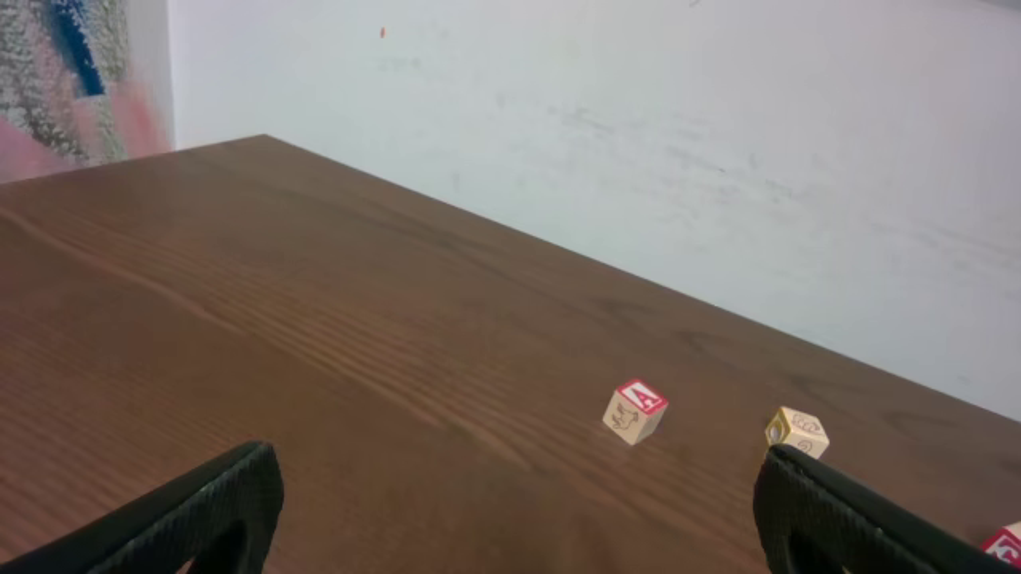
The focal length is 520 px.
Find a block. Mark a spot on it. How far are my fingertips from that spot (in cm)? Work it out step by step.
Where the fingertips would meet: at (509, 471), depth ≈ 9.5 cm
Block: at (635, 408), depth ≈ 36.3 cm
Forward = object depth - fingertip depth = 36.3 - 9.5 = 26.8 cm
Right of the fingertips ≈ 8.6 cm
Down from the fingertips ≈ 5.1 cm
Distance = √(forward² + right² + down²) = √(26.8² + 8.6² + 5.1²) = 28.6 cm
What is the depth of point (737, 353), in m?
0.524
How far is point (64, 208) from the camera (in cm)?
44.5
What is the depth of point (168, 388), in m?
0.311
